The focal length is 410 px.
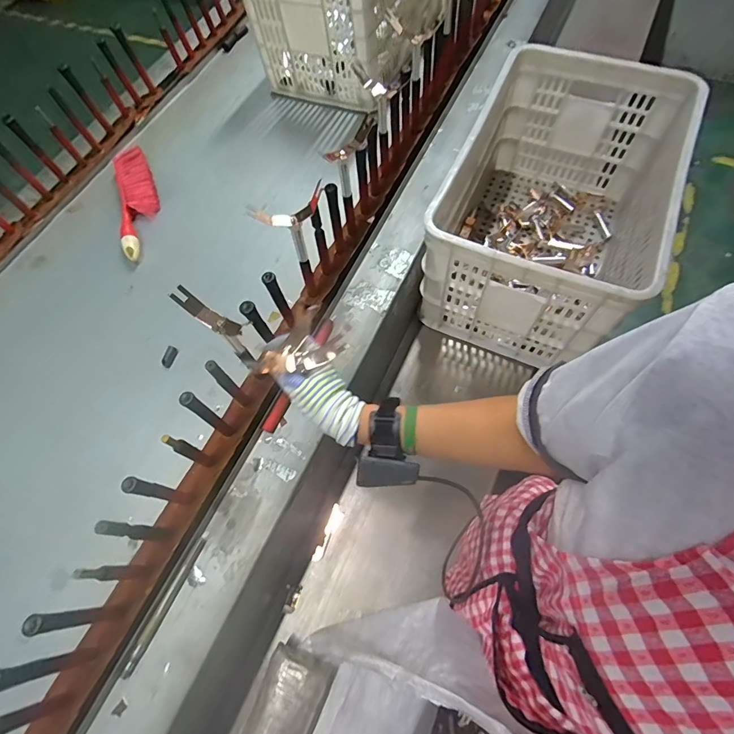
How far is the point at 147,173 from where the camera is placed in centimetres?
87.2

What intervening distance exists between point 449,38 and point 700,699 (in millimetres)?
1117

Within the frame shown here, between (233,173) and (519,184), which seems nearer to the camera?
(233,173)

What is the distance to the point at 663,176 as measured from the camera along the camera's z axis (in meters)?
0.864

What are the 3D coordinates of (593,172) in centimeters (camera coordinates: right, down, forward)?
(52.5, -45.0, 94.9)

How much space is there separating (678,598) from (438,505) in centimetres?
56.4

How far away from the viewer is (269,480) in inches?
23.53

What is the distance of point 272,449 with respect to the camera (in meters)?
0.619

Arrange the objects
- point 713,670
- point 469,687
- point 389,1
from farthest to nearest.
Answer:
point 389,1 > point 469,687 > point 713,670

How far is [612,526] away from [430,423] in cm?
22.7

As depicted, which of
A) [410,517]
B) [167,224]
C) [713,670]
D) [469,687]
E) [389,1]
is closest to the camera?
[713,670]

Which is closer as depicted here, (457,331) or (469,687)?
(469,687)

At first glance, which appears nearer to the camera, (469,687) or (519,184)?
(469,687)

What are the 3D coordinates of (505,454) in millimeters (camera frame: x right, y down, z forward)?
(142, 89, 419)

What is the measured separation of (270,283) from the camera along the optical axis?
0.567 metres

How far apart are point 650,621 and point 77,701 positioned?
612 mm

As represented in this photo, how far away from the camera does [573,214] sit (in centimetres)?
94.8

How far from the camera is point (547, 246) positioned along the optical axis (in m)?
0.892

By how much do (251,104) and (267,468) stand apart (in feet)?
2.933

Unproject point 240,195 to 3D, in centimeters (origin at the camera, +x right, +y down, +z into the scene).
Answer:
(-26.8, -36.1, 86.3)

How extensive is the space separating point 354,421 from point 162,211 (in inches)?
27.03

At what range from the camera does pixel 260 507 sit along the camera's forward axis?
1.911ft

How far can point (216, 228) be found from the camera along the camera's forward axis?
32.12 inches
